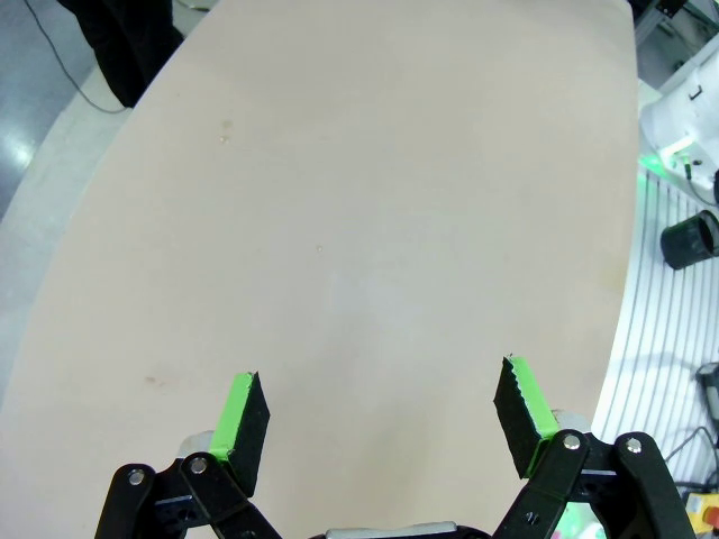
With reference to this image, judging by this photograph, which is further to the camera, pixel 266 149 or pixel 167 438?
pixel 266 149

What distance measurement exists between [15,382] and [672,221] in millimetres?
1040

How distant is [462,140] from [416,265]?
156 mm

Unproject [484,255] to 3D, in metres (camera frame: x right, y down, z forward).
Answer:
(0.126, -0.020, 0.398)

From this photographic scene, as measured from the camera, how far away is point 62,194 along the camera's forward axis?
123.2cm

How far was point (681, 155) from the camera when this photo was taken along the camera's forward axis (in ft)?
1.969

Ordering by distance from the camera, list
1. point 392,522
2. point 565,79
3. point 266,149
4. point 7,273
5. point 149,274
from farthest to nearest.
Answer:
point 7,273, point 565,79, point 266,149, point 149,274, point 392,522

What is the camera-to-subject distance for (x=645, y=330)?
54.9 cm

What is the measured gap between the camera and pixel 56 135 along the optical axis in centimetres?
128.4

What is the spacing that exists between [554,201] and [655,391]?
39.8cm

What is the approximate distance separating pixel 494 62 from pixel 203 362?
0.491 metres

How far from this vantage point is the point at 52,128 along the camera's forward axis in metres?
1.289

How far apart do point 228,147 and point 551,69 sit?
0.434 m

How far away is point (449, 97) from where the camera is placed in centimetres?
43.8

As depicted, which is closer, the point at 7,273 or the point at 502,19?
the point at 502,19

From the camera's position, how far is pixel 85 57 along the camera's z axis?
4.508ft

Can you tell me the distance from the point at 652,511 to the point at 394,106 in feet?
1.443

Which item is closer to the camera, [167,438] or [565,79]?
[167,438]

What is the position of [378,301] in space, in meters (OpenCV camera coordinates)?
(0.017, 0.024, 0.379)

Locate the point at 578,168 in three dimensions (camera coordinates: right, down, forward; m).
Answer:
(0.265, -0.129, 0.433)

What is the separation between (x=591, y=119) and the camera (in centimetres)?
45.5

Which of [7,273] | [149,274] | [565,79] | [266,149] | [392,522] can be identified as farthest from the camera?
[7,273]

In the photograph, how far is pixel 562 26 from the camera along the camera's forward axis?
1.625ft
